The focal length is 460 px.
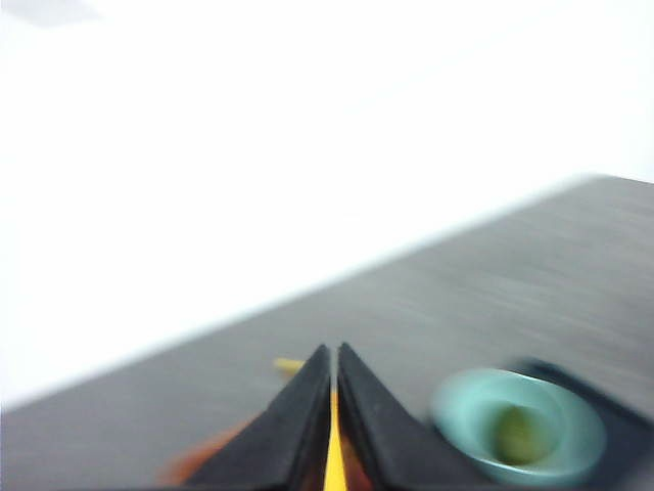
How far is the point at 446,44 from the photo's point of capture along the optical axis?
81.0 centimetres

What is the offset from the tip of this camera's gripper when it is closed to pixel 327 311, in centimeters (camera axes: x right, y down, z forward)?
(-1.2, 7.4, 61.0)

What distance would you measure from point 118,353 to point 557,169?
3.085 feet

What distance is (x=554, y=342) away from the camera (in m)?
0.597

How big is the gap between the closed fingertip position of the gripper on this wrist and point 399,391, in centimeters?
46.5

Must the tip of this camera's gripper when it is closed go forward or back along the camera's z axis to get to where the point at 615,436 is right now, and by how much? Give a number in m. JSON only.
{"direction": "forward", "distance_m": 0.341}

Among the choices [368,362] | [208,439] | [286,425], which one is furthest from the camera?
[368,362]

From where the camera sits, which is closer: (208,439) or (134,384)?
(208,439)

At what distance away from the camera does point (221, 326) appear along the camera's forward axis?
2.440 feet

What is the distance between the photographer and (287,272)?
2.614 feet

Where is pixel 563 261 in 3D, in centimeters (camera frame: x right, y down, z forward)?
(37.6, 2.5, 76.6)

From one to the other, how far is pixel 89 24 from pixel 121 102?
94 mm

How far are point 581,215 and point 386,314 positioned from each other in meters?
0.480

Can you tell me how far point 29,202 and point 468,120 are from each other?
73.0 centimetres

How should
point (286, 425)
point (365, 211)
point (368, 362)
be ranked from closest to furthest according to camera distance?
point (286, 425)
point (368, 362)
point (365, 211)

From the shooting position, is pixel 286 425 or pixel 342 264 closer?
pixel 286 425

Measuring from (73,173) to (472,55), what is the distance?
681 mm

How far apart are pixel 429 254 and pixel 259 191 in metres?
0.337

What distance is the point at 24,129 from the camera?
0.554m

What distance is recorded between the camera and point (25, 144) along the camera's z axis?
55.9 cm

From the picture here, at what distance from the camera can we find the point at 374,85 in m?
0.771

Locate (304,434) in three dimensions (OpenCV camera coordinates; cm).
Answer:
(-0.5, 3.2, 8.0)

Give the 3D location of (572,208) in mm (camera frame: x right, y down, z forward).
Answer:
(480, -77, 941)

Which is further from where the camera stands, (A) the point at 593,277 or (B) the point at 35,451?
(A) the point at 593,277

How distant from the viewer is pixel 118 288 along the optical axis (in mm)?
661

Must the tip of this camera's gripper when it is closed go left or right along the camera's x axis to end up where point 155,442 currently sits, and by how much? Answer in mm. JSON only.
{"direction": "left", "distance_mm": 207}

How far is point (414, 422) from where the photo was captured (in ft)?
0.271
